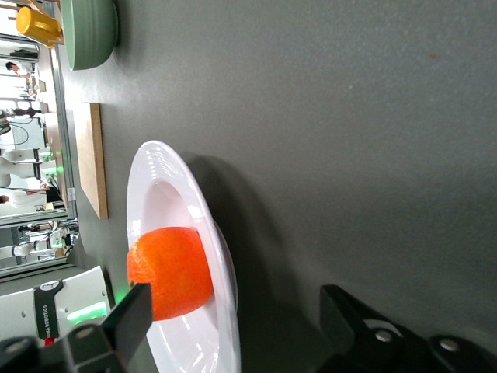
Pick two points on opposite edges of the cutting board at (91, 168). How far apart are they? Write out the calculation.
True size ~ 23.4 cm
Edge pixels: (86, 102), (94, 209)
Size in the image = sqrt((94 - 86)**2 + (209 - 102)**2) = 107 px
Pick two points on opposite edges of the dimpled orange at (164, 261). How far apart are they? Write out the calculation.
True size ~ 6.2 cm
Edge pixels: (156, 230), (179, 315)
Size in the image = sqrt((179 - 156)**2 + (315 - 230)**2) = 88 px
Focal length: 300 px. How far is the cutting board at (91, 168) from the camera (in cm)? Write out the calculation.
Depth = focal length * true size / size in the image = 300 * 23.4 / 107 = 65.6 cm
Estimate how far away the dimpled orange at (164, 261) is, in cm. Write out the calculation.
Depth = focal length * true size / size in the image = 300 * 6.2 / 88 = 21.1 cm
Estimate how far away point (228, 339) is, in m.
0.148
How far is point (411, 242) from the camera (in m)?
0.109
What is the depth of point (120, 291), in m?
0.615
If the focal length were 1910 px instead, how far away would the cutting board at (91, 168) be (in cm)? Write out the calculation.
Depth = focal length * true size / size in the image = 1910 * 23.4 / 107 = 417.7 cm
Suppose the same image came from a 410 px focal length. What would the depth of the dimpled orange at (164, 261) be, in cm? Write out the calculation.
Depth = focal length * true size / size in the image = 410 * 6.2 / 88 = 28.9 cm
